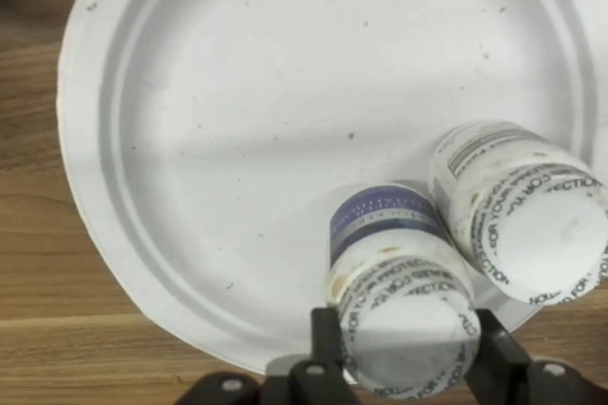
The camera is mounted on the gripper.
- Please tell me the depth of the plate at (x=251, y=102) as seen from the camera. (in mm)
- Around 224 mm.
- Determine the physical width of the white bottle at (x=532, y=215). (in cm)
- Around 4.2 cm.
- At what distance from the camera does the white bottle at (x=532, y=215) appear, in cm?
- Around 14.3 cm.
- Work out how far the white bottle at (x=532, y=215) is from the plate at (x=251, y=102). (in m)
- Around 0.126 m.
